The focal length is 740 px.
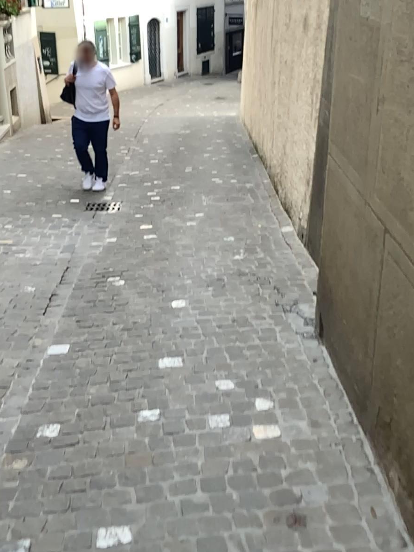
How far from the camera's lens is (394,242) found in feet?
8.15

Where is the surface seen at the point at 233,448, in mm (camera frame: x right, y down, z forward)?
(100, 643, 2827)

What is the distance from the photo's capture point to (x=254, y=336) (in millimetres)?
3829

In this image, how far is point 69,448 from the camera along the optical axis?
2.88 m

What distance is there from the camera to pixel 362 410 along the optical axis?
118 inches

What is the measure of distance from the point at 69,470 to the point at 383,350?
1206 millimetres

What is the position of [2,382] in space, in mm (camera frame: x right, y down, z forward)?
(-924, 479, 3441)

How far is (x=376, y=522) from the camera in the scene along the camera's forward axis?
238cm

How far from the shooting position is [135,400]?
324cm

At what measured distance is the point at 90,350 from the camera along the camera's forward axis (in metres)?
3.76

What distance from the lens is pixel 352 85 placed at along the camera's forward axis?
3.06m

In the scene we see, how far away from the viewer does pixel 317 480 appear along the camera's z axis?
8.57 feet

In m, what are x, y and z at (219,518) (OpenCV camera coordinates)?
(0.04, 0.77, 2.43)
